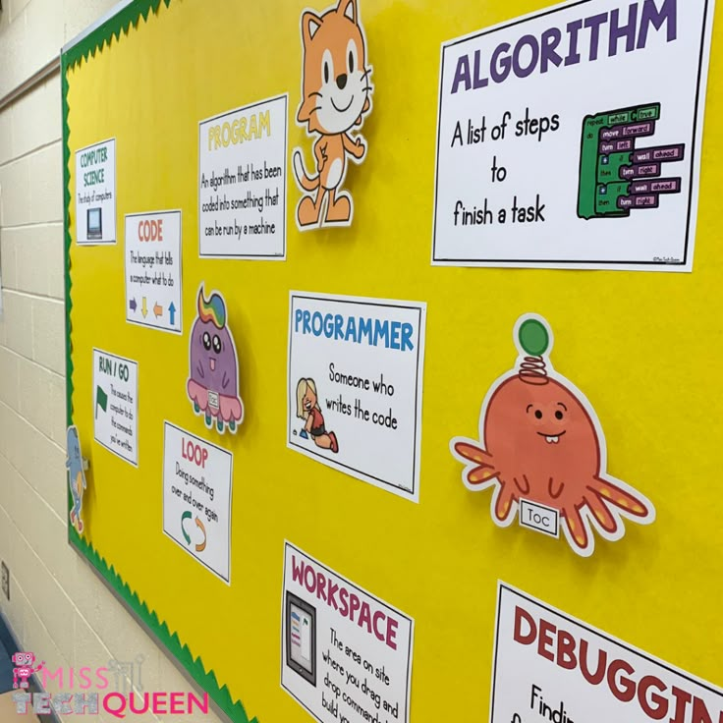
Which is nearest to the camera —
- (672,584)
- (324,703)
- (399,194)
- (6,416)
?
(672,584)

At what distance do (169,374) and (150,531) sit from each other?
0.96 feet

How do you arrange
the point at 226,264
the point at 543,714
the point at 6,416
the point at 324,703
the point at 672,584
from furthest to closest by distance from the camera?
1. the point at 6,416
2. the point at 226,264
3. the point at 324,703
4. the point at 543,714
5. the point at 672,584

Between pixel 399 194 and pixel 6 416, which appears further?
pixel 6 416

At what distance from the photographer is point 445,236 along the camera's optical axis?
0.58 metres

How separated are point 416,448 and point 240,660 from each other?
49cm

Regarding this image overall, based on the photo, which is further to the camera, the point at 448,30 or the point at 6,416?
the point at 6,416

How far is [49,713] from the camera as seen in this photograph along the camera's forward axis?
1.89 meters

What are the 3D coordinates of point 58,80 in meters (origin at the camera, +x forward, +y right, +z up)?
(1.51, -0.68, 0.63)

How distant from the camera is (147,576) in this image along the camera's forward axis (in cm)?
119

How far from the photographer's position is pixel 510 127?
52 centimetres

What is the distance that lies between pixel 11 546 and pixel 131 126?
5.43 feet

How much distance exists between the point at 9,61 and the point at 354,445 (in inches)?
69.7

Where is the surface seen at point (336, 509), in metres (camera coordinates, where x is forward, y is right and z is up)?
(0.73, -0.03, -0.16)

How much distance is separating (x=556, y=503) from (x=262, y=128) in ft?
1.84

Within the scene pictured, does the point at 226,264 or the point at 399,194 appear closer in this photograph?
the point at 399,194

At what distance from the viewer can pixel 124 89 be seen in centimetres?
117

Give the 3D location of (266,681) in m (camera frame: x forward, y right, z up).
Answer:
(0.86, -0.12, -0.41)

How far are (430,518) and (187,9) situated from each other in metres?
0.80

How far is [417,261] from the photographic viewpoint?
61 centimetres

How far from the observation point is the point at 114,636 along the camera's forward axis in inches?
55.2

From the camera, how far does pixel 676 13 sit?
414mm

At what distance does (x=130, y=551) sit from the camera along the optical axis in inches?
49.1
